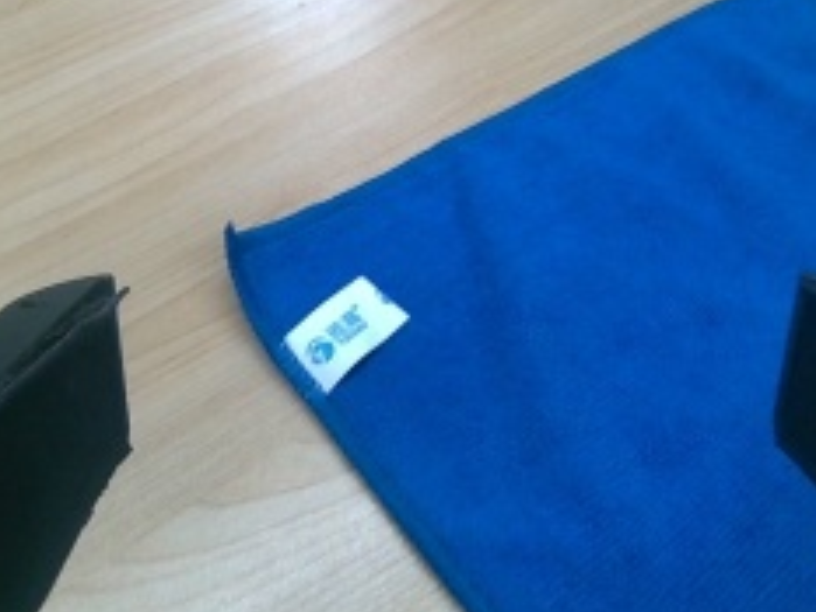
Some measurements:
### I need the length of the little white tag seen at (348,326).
3.3 centimeters

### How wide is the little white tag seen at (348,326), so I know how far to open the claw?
1.9 centimeters

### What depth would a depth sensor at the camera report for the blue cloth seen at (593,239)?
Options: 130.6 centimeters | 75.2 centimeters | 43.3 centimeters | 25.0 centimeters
25.0 centimeters

